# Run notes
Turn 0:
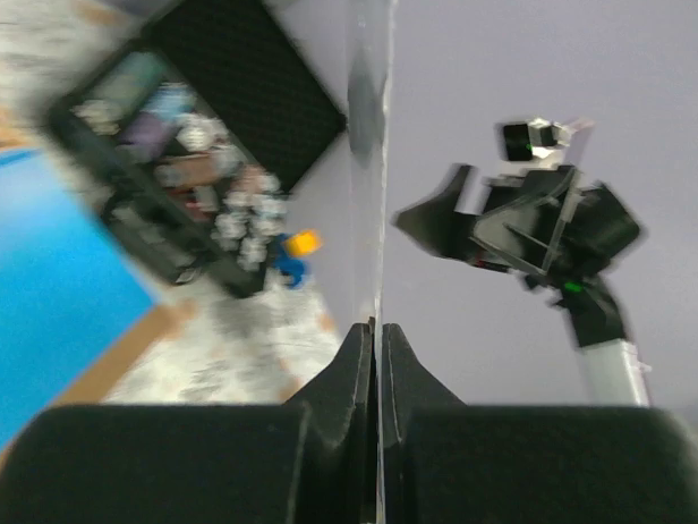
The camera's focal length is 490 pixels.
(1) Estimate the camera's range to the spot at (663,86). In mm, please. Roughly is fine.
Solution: 736
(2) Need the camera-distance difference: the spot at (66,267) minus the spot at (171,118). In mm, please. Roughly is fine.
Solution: -150
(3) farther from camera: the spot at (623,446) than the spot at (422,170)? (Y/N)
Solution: N
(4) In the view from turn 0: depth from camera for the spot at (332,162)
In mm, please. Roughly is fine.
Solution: 953
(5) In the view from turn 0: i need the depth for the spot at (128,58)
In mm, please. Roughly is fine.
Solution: 633
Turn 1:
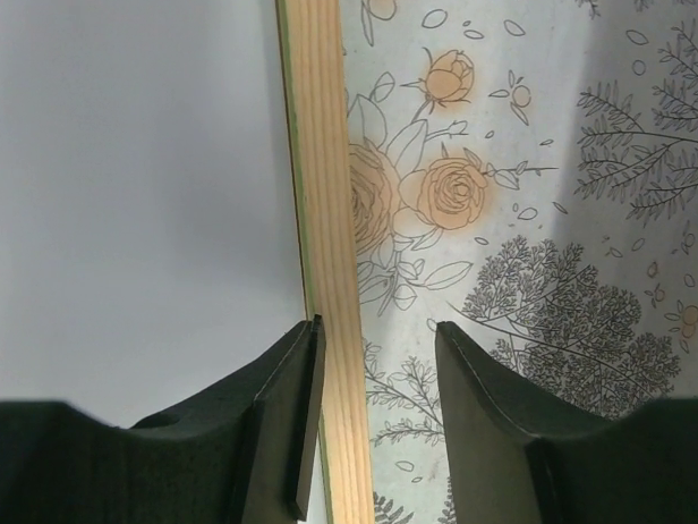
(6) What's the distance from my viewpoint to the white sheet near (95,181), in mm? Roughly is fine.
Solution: 147
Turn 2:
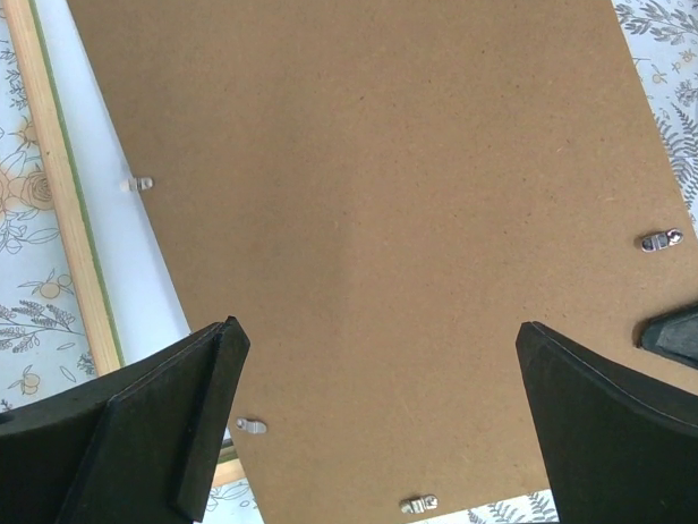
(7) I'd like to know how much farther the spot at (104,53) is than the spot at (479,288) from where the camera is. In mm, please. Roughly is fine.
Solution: 53
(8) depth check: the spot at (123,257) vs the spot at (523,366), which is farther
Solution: spot at (123,257)
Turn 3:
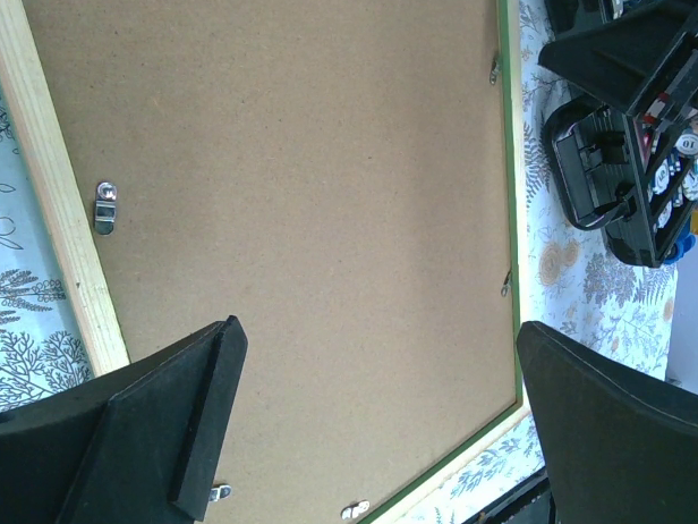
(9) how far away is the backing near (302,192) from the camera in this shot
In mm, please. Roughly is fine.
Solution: 286
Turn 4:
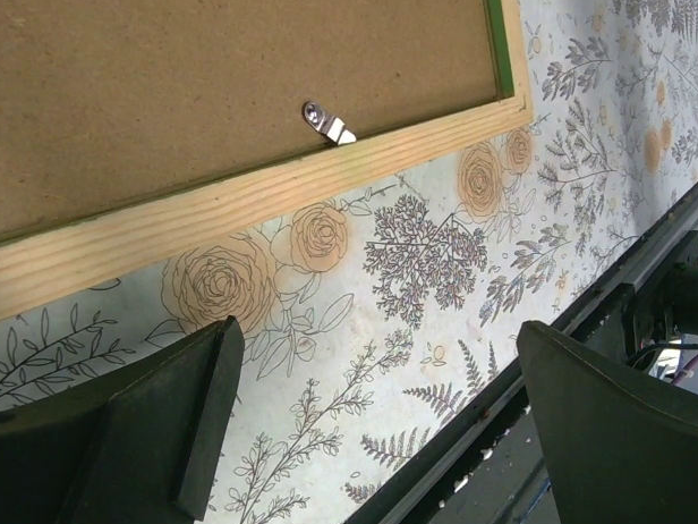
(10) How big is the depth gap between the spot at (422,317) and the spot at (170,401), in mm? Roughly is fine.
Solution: 122
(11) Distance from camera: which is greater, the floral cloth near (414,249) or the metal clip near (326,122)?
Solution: floral cloth
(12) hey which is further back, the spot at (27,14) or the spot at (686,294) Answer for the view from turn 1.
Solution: spot at (686,294)
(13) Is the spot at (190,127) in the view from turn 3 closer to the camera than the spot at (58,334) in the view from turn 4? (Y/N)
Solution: N
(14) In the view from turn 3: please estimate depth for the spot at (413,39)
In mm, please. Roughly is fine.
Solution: 318
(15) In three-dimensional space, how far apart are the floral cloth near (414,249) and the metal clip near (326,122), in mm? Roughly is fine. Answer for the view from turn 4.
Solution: 71
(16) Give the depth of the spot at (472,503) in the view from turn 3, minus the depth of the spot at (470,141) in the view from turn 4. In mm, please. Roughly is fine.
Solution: 237
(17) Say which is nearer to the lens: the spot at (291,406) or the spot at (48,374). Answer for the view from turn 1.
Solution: spot at (291,406)
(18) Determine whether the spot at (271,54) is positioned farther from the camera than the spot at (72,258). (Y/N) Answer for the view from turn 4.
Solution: Y
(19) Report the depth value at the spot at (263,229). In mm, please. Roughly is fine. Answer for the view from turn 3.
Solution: 275
